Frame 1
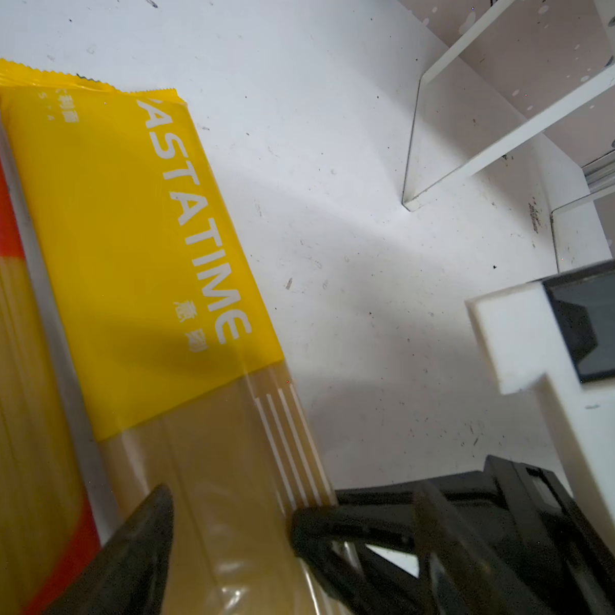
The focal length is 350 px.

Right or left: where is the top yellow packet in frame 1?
Left
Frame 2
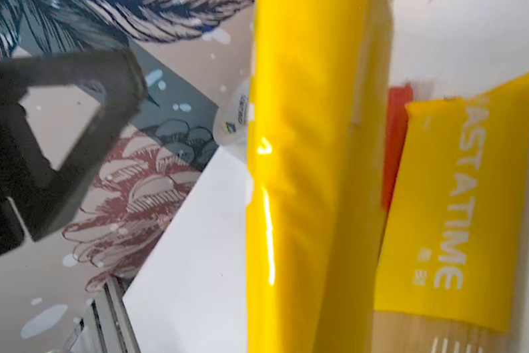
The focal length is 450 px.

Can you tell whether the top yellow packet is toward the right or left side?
Right
